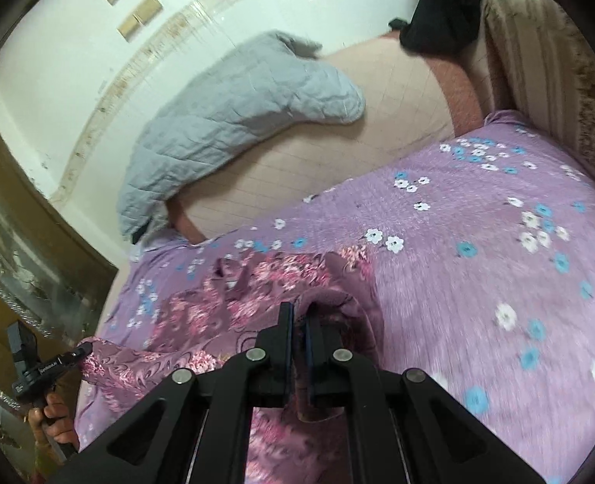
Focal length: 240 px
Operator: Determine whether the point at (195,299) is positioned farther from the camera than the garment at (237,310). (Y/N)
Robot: Y
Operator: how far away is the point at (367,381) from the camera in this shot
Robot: 0.064 m
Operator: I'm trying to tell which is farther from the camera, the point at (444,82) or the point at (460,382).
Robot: The point at (444,82)
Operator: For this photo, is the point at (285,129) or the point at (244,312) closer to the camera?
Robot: The point at (244,312)
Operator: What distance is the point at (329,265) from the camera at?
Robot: 0.270 m
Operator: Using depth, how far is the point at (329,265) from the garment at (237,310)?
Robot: 0.145 m
